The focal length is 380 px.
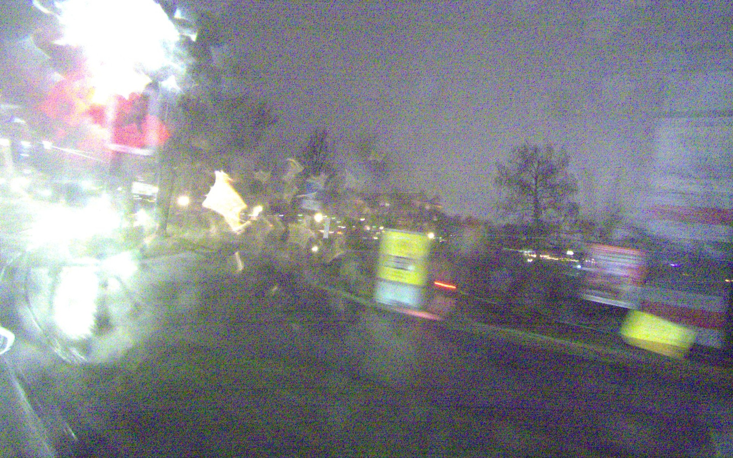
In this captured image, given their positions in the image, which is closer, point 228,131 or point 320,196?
point 320,196

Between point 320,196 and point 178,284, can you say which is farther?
point 320,196

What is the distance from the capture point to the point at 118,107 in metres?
5.40

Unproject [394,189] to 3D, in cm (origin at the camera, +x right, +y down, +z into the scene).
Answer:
(451, -807, 6355)

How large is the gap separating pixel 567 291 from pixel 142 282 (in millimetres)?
8712

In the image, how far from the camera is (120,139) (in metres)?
5.47

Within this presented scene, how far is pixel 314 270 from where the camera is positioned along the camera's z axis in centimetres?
1169

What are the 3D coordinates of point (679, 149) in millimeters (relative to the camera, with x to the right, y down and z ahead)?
(2005, -559, 2428)

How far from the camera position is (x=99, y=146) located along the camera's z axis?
17.9 feet

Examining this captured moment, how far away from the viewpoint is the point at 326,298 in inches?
308

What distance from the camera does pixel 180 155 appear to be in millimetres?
19044

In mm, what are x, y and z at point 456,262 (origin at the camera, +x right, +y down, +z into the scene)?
(3202, 792, 13719)

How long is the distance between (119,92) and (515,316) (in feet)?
28.9

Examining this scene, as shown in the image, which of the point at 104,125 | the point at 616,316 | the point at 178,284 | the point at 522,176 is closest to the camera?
the point at 104,125

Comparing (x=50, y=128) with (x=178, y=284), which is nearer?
(x=178, y=284)

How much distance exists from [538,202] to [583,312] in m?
28.1

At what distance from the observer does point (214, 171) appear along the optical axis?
81.1ft

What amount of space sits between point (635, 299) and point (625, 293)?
30cm

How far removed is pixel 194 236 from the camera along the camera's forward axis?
20.3 metres

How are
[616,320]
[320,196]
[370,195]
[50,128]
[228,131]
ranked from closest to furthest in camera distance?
[616,320]
[320,196]
[228,131]
[50,128]
[370,195]

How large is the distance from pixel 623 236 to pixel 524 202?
27894 mm

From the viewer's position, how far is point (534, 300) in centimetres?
934

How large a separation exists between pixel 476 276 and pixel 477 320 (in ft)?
12.1
